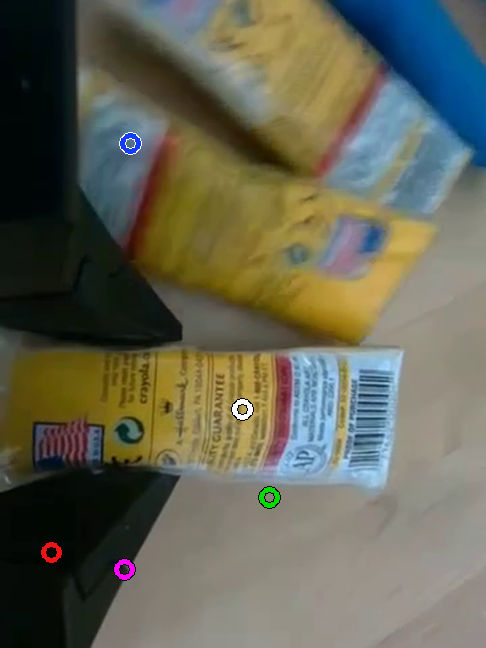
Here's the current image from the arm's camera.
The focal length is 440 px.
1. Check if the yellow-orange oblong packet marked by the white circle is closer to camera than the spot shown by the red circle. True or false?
False.
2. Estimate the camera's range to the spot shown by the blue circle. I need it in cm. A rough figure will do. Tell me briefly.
The camera is 8 cm from the spot shown by the blue circle.
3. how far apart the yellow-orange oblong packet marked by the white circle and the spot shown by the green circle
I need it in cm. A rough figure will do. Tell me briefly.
That's roughly 4 cm.
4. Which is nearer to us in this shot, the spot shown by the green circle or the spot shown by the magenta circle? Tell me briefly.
The spot shown by the magenta circle is in front.
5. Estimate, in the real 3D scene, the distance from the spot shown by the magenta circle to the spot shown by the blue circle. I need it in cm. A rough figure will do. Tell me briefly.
Roughly 8 cm.
